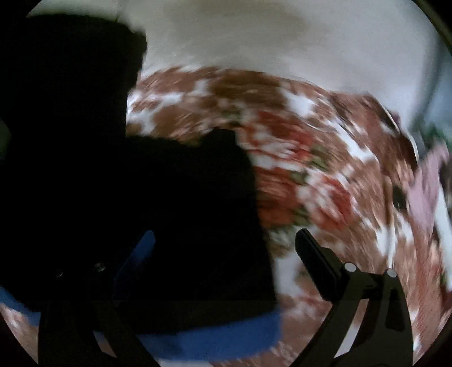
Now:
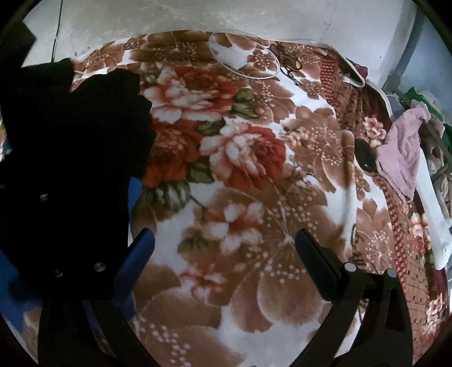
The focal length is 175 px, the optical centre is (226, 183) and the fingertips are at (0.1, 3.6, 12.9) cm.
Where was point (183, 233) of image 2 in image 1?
[296, 267]
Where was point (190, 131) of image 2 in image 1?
[284, 179]
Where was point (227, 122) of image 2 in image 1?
[310, 173]
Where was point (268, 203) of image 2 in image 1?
[346, 241]
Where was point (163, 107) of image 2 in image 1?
[255, 151]
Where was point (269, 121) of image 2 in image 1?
[336, 172]
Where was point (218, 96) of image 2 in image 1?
[297, 146]
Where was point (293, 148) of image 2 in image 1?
[355, 197]
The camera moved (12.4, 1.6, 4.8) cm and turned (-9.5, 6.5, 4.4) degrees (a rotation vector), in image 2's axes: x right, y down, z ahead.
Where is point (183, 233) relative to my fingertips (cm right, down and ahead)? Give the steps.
Match in image 1: (296, 267)
Lens distortion: too large to triangulate
Depth ≈ 18.1 cm
Right of the camera ≈ -4.7 cm
Down from the camera ≈ 5.5 cm
Offset = (right, down, depth) - fingertips = (-4.7, 5.5, 18.1) - (0.1, 3.6, 12.9) = (-4.8, 1.9, 5.2) cm
Between the fingers? no
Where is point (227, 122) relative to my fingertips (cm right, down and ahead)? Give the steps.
Match in image 1: (310, 173)
Lens distortion: too large to triangulate
Depth ≈ 28.1 cm
Right of the camera ≈ 0.3 cm
Down from the camera ≈ -10.2 cm
Offset = (right, down, depth) - fingertips = (0.3, -10.2, 28.1) - (0.1, 3.6, 12.9) = (0.2, -13.8, 15.2) cm
Between the fingers? no
